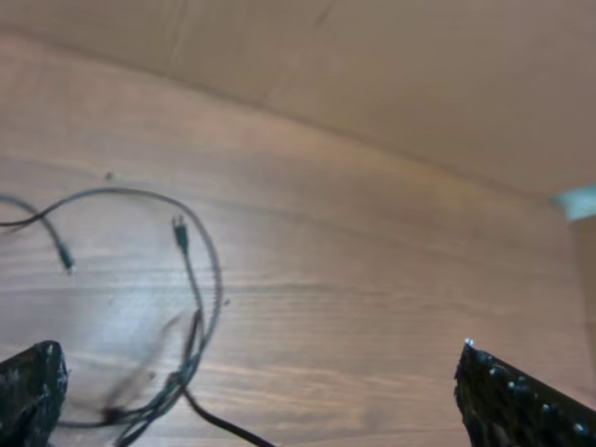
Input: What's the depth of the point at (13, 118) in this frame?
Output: 0.449 meters
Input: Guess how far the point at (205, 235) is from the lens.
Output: 0.524 meters
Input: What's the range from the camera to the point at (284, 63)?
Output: 0.534 meters
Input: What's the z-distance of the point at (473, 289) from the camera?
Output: 0.729 meters
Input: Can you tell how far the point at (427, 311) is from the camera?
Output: 0.666 meters
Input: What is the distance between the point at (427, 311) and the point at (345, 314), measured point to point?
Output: 0.158 meters
